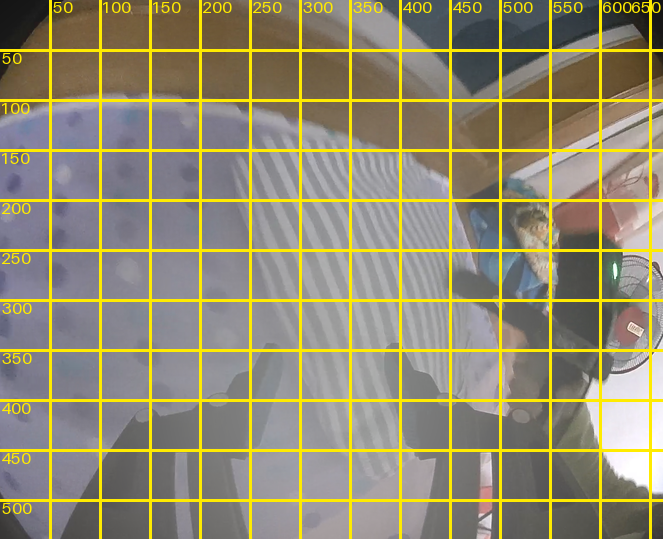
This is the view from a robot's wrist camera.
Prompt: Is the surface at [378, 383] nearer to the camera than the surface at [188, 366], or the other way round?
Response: the surface at [188, 366]

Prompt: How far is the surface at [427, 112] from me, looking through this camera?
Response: approximately 203 mm

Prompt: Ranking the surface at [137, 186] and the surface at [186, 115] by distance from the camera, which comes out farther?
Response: the surface at [186, 115]

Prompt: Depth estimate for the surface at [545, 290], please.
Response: approximately 404 mm

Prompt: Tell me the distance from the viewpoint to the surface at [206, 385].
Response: approximately 92 mm

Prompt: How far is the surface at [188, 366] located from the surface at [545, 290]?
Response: approximately 585 mm

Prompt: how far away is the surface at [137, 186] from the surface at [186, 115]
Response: approximately 57 mm

